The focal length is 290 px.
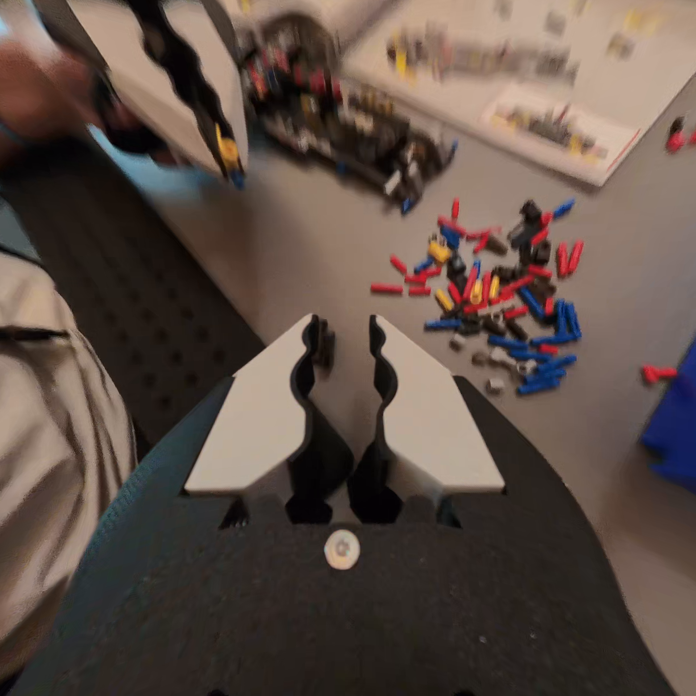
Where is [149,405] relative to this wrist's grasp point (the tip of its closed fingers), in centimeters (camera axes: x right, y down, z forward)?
(-13.5, 5.4, 4.7)

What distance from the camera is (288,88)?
9.73 inches

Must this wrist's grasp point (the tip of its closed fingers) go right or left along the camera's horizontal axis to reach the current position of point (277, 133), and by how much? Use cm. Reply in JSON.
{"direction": "left", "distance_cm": 6.0}

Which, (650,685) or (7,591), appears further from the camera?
(7,591)

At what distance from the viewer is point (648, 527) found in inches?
6.35

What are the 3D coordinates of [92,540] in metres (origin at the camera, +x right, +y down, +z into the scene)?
(-0.048, 0.036, 0.055)

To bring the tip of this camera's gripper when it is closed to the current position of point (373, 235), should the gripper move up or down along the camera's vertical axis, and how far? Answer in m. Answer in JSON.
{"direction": "up", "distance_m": 0.074}

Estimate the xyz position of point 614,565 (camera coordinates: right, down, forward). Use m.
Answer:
(0.146, 0.119, 0.159)

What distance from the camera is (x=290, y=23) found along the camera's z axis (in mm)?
281

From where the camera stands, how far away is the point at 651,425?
0.168 meters

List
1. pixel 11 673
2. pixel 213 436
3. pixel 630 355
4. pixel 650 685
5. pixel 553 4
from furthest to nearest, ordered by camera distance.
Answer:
pixel 553 4
pixel 11 673
pixel 630 355
pixel 213 436
pixel 650 685

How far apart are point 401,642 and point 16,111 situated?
1.353ft

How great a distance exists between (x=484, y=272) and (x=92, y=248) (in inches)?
12.15

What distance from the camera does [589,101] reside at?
0.228 meters

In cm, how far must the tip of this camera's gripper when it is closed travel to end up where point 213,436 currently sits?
9.3

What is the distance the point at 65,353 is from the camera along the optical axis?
0.808ft

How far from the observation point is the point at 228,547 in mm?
50

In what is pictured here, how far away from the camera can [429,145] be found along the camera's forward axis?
216mm

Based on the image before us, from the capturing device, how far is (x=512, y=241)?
20.9 centimetres

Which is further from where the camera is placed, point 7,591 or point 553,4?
point 553,4

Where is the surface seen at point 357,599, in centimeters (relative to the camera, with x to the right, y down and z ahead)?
(0.1, 3.8, 4.4)

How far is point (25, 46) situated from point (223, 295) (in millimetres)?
216

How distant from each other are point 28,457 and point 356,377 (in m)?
0.219

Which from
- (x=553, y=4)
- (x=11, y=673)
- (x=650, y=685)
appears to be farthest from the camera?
(x=553, y=4)

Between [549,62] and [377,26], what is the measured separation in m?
0.161

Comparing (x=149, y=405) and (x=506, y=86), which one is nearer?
(x=149, y=405)

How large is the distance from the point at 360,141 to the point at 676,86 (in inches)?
9.46
